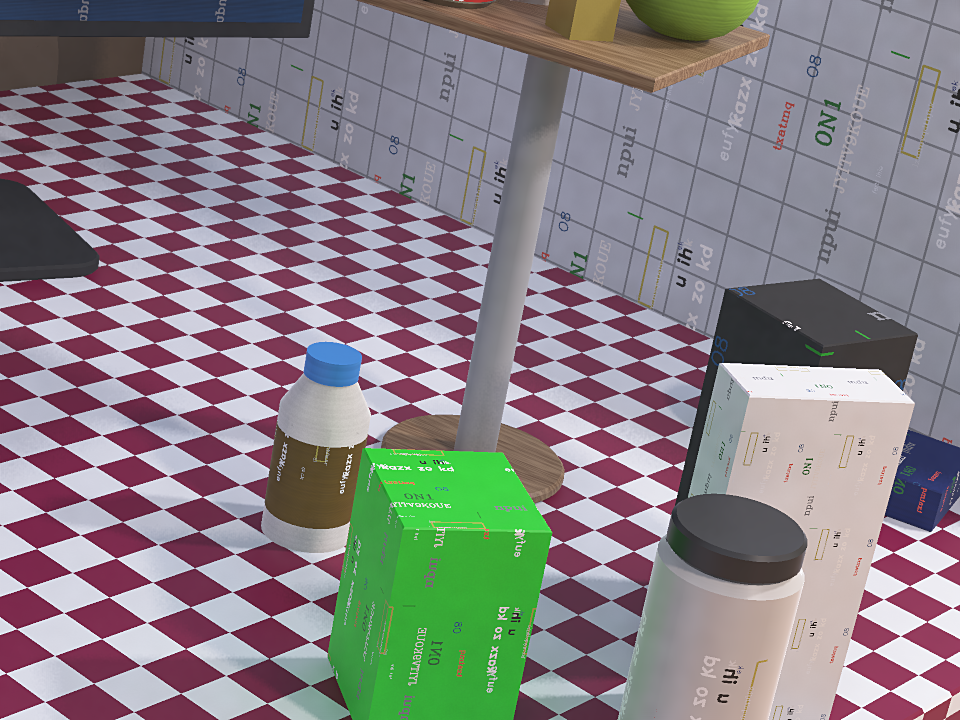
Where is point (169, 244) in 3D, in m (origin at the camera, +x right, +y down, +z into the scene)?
(-0.224, -0.083, 1.625)

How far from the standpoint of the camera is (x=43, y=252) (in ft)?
5.06

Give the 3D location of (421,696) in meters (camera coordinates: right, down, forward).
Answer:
(-0.028, 0.159, 1.063)

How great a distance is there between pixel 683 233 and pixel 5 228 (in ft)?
1.59

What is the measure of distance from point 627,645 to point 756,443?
0.18 m

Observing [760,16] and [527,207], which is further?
[760,16]

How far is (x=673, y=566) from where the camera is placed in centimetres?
102.1

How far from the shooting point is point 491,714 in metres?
1.08

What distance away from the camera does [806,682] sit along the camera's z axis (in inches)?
44.81

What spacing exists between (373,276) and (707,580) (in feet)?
2.20

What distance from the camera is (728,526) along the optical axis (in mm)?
1026

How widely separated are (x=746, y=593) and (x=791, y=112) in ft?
2.04

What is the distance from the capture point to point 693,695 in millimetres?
1028

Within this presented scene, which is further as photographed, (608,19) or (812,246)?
(812,246)

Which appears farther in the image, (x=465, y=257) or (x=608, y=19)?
(x=465, y=257)

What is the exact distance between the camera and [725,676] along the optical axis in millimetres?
1022

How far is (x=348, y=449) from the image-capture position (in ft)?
3.99

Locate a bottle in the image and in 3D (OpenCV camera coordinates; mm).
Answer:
[317,453], at (-87, 50, 1211)
